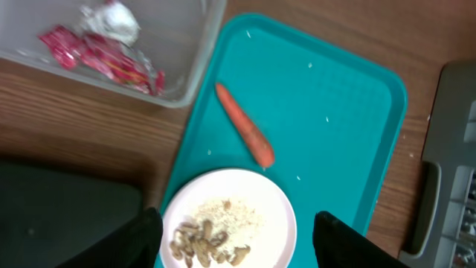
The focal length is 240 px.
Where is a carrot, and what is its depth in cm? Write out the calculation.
Pixel: (256, 142)
Opposite edges: (217, 83), (271, 165)
Size in pixels = √((271 - 217)² + (165 - 83)²) = 98 px
Physical size ≈ 13.2 cm
Depth = focal length × physical size / size in pixels = 240 × 13.2 / 98 = 32.3 cm
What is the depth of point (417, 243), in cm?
38.1
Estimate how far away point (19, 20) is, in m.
0.287
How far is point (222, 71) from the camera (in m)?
0.330
